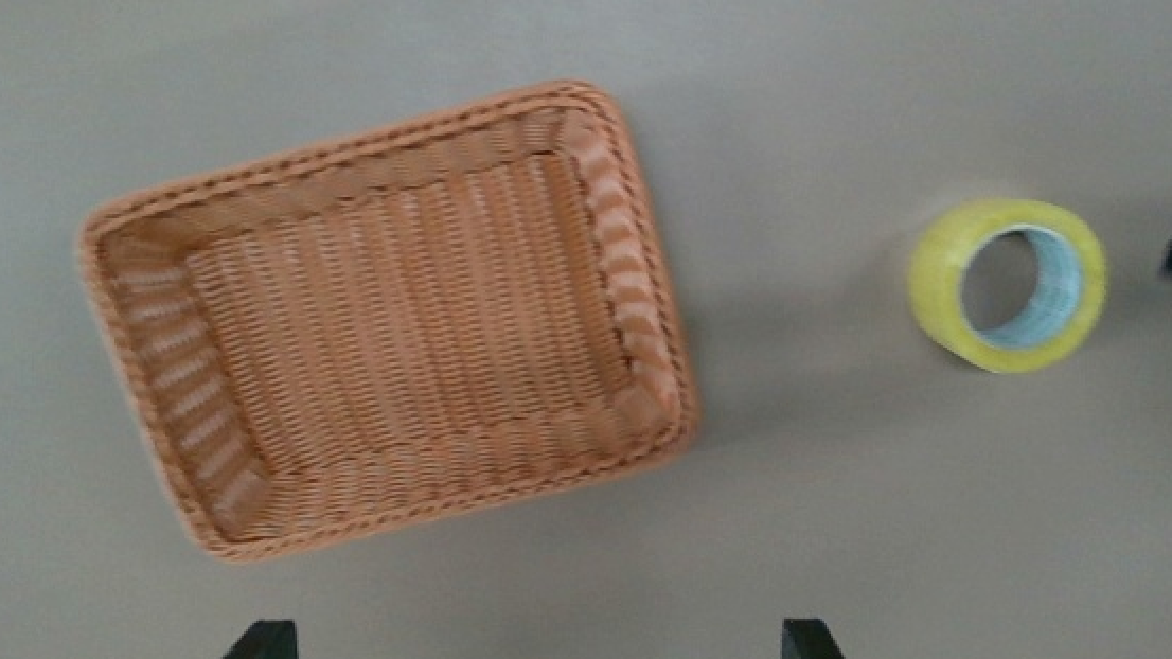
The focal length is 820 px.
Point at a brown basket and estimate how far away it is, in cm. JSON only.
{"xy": [405, 323], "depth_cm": 56.4}
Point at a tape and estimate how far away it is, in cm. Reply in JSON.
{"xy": [1060, 316], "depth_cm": 53.8}
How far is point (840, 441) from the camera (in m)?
0.585
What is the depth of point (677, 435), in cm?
52.3
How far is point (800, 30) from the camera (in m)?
0.529
